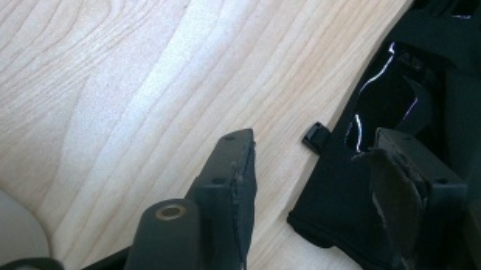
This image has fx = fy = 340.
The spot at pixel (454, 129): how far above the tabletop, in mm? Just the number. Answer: 22
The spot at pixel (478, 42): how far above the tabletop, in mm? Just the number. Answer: 15
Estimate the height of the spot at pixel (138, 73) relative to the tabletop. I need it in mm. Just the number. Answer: 0
